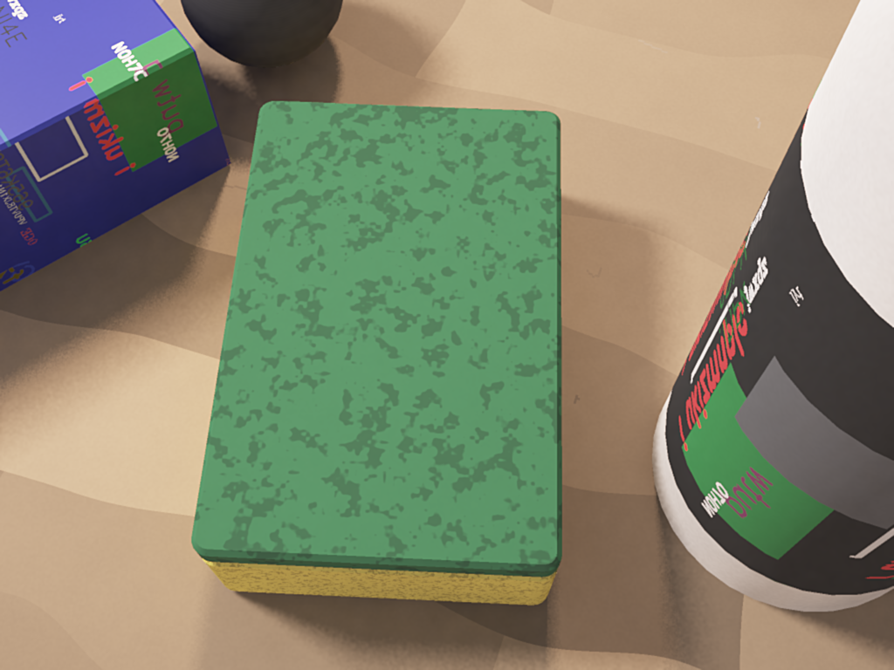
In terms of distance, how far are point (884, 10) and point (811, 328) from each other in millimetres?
39

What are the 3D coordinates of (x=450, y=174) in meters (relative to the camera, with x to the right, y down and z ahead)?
(0.001, -0.033, 0.213)

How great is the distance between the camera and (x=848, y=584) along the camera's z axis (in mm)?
181

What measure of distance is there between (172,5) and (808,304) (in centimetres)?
20.4

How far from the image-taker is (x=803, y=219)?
0.124m

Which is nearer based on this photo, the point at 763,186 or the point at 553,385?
the point at 553,385

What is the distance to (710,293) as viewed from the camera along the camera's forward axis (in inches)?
9.23

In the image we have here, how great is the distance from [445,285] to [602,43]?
0.102 m

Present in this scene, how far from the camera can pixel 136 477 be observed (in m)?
0.215

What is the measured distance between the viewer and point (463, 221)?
208mm

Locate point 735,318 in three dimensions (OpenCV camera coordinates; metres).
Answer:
(0.043, -0.002, 0.153)

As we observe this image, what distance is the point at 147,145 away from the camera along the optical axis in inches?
8.94

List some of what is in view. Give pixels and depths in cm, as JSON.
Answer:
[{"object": "sponge", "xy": [392, 359], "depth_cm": 19.4}]

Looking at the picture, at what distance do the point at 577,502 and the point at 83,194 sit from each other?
12.5 cm

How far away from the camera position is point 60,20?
21.7 cm

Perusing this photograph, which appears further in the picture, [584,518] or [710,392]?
[584,518]

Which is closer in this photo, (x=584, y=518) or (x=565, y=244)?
(x=584, y=518)

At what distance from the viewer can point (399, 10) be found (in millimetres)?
273
